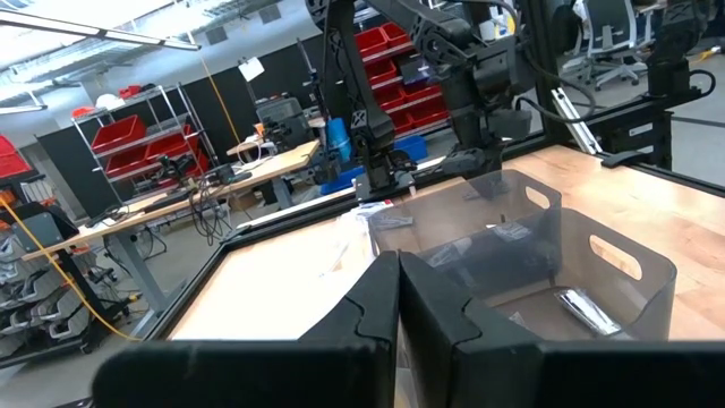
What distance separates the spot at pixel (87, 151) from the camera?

450 centimeters

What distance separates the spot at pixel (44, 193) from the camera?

243 centimeters

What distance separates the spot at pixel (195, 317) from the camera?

56 centimeters

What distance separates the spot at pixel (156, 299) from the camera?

279 centimeters

